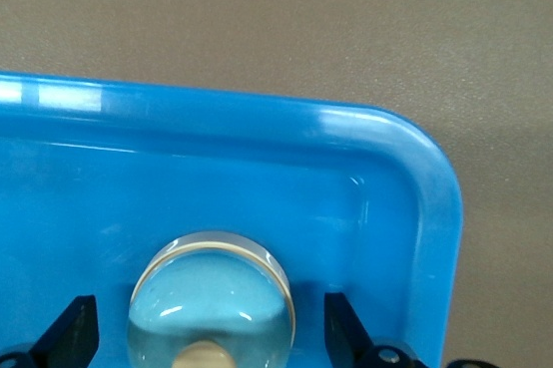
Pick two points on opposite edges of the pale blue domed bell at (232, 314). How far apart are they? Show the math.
Real size ≈ 5.8 cm
Edges: (128, 314), (294, 314)
Size in pixels = 294 - 128 = 166 px
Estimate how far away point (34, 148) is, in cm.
15.4
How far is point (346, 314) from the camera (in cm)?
12.8
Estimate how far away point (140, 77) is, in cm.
15.2
